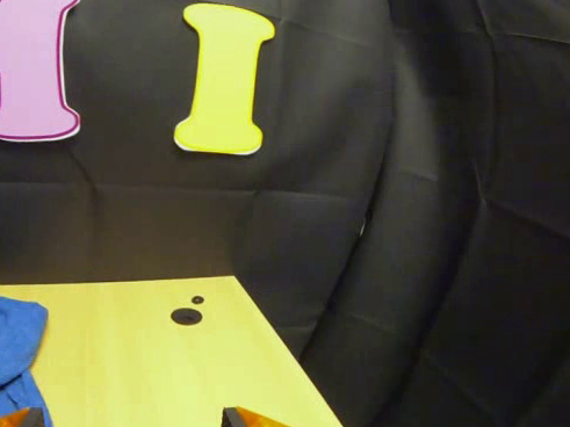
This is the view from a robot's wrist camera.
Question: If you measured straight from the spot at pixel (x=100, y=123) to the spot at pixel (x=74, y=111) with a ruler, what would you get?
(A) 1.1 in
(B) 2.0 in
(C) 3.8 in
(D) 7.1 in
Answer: B

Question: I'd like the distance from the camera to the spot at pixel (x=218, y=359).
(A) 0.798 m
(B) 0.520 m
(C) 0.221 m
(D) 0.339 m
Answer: B

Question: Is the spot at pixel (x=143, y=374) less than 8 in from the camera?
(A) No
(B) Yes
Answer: A

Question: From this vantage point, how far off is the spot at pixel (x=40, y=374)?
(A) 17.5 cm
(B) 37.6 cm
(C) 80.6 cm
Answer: B

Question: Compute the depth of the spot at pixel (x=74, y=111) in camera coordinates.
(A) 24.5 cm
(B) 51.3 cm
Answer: B

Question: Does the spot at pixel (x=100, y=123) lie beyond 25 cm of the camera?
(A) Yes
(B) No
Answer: A

